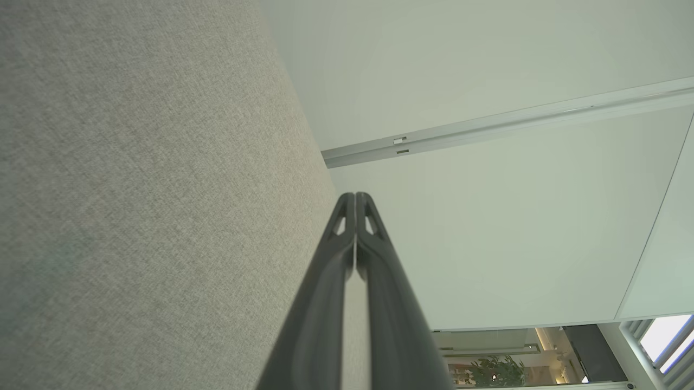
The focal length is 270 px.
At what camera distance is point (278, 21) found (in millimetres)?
575

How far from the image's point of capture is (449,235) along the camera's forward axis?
84.7 cm

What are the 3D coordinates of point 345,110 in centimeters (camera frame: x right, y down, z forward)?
(-0.2, -20.1, 68.6)

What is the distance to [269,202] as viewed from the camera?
26.0 cm

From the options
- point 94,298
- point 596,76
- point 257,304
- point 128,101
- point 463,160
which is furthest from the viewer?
point 463,160

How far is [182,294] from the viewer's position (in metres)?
0.160

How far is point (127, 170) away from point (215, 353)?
0.427 ft

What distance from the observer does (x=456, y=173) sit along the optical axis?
71.4 cm

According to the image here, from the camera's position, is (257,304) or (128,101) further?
(257,304)

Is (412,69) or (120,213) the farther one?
(412,69)

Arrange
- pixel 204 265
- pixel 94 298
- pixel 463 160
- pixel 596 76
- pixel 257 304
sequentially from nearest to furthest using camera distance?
pixel 94 298 < pixel 204 265 < pixel 257 304 < pixel 596 76 < pixel 463 160

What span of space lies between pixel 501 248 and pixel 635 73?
0.548 meters

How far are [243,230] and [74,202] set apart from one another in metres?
0.115

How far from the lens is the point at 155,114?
0.159m

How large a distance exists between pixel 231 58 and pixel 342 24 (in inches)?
15.49

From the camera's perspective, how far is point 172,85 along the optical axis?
175 mm

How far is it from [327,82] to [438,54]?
0.255 meters

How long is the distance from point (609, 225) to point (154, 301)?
3.304 ft

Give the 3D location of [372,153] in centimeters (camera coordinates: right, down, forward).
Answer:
(7.1, -9.6, 73.8)

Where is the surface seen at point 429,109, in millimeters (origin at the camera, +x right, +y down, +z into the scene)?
(197, -188, 630)

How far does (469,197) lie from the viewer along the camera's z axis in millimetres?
749

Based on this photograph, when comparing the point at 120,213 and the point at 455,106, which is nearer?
the point at 120,213

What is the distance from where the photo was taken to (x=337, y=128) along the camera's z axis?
2.380 ft
